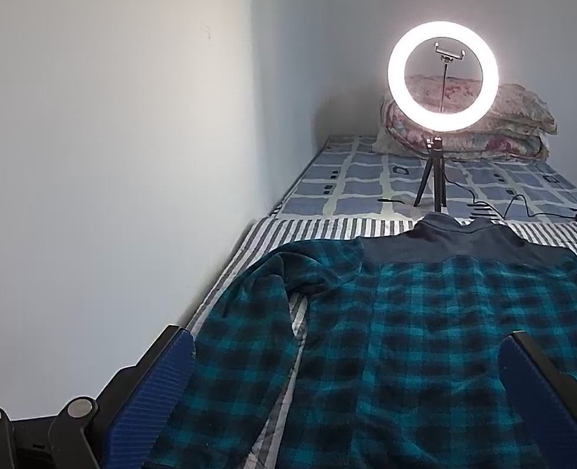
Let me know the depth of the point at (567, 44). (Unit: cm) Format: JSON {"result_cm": 137.5}
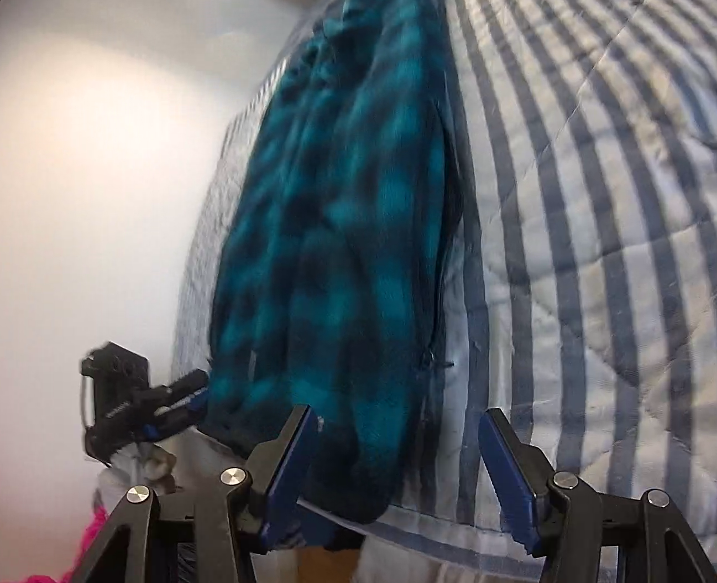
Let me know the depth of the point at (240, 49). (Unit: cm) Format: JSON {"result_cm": 87.3}
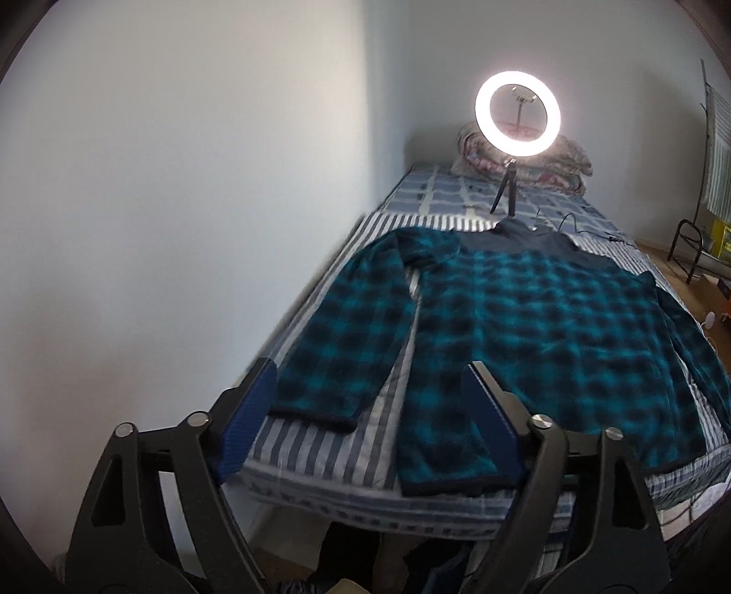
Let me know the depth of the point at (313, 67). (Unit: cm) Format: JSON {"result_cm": 41.6}
